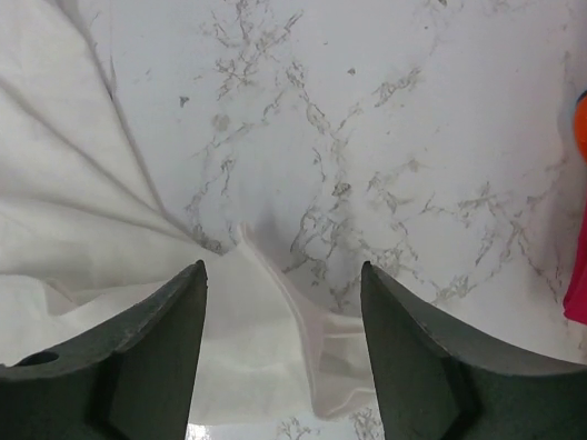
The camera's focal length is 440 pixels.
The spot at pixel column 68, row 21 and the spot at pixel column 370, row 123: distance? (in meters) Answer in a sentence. The distance of the spot at pixel column 68, row 21 from the spot at pixel column 370, row 123 is about 0.237 meters.
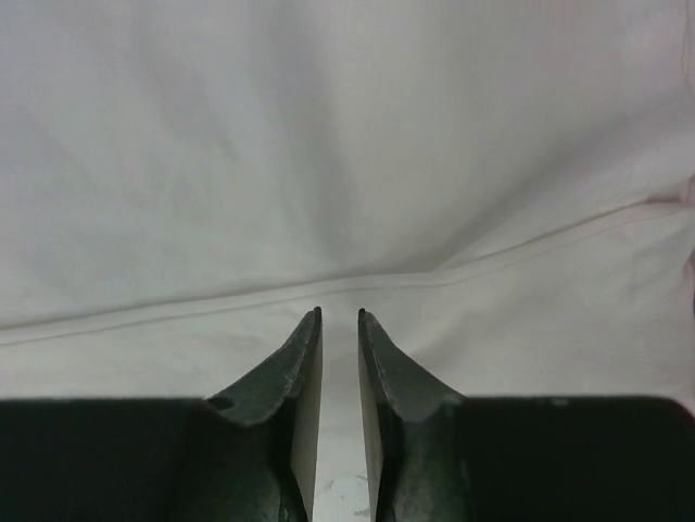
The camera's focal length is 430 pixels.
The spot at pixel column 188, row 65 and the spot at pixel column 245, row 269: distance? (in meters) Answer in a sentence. The distance of the spot at pixel column 188, row 65 from the spot at pixel column 245, row 269 is about 0.078 meters.
